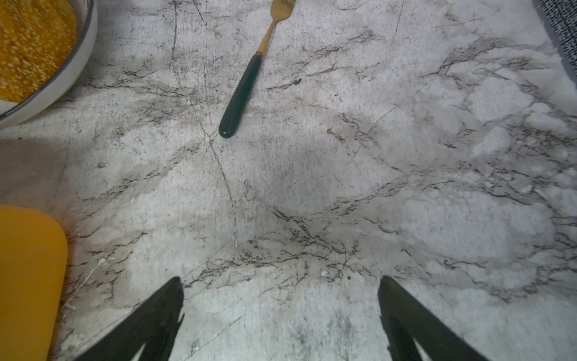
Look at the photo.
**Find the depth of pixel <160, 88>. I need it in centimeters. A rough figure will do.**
20

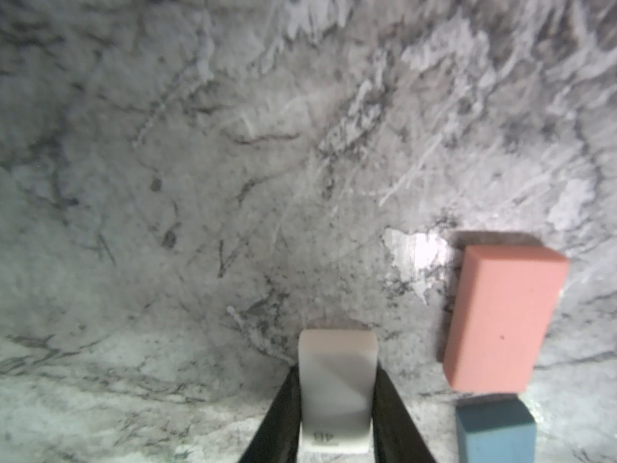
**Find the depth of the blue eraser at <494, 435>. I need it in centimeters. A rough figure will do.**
8

